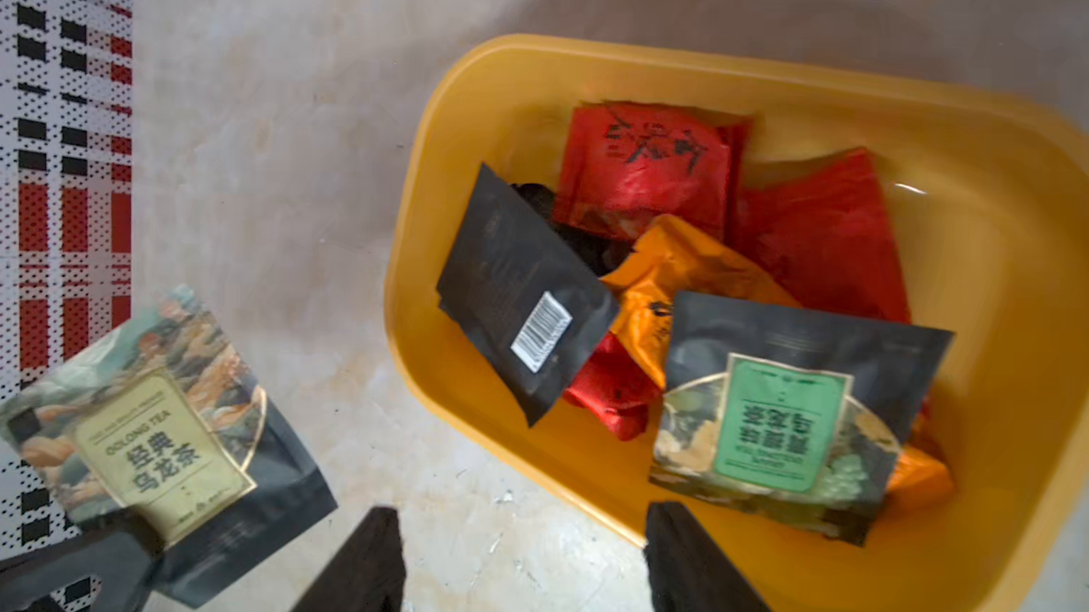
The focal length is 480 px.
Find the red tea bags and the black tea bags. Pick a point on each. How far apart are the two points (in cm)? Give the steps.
Red tea bags: pixel (644, 170), depth ~ 20.9 cm
Black tea bags: pixel (520, 287), depth ~ 21.7 cm
Gap across the image ~ 7.2 cm
Depth gap = 21.7 - 20.9 = 0.8 cm
Total distance = sqrt(gap across the image**2 + depth gap**2) = sqrt(7.2**2 + 0.8**2) = 7.2 cm
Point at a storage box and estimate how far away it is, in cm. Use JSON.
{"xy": [1048, 266], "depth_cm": 15.9}
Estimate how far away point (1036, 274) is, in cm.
16.3
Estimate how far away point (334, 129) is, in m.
0.36
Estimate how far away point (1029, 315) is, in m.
0.16
